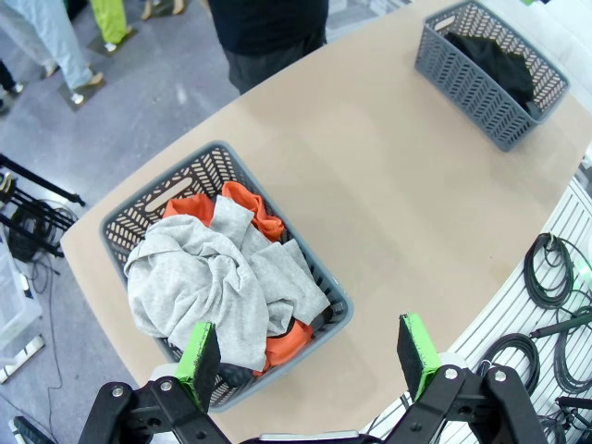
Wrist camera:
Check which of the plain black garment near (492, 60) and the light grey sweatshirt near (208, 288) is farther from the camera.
The plain black garment
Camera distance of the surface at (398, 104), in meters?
Around 0.618 meters
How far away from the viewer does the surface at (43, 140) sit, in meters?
Around 1.678 meters
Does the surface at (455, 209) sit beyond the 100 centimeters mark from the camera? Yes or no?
No
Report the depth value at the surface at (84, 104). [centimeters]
Around 174.7 centimeters
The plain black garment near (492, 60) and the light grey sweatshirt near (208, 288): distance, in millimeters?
Around 646 millimeters
